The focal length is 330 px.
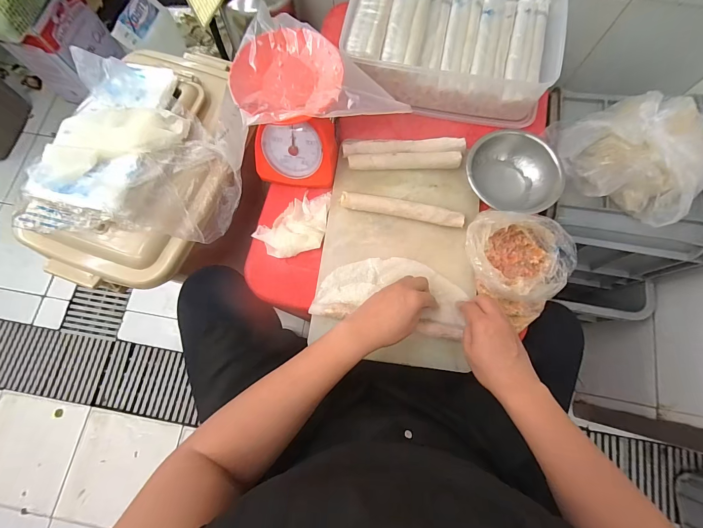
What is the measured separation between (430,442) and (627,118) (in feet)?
2.063

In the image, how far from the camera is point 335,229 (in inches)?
22.64

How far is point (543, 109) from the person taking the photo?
0.648m

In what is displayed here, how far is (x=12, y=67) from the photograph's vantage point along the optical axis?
4.467 feet

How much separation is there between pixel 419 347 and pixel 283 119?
39.1 cm

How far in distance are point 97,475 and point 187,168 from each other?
3.473 ft

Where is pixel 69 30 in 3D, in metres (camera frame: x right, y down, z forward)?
(-0.945, -0.779, 1.097)

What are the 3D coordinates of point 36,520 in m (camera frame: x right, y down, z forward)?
(-0.965, 0.787, 1.004)

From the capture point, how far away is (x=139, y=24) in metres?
0.838

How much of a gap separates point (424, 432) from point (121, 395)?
1.049m

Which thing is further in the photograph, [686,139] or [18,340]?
[18,340]

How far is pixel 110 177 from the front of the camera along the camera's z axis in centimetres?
51.0

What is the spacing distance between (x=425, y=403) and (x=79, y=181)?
2.102ft

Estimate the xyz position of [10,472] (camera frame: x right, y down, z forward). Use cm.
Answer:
(-107.0, 65.3, 102.8)

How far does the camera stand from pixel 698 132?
21.70 inches

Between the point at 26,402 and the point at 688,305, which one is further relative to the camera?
the point at 26,402

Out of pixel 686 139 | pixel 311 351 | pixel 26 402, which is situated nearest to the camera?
pixel 311 351

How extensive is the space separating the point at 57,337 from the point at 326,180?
3.841ft

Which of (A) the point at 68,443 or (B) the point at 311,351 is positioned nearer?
(B) the point at 311,351

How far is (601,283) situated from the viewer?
0.867 meters

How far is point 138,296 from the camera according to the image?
3.835 ft

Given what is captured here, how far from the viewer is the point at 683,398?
0.702 meters

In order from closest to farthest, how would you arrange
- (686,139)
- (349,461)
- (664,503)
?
(349,461)
(686,139)
(664,503)
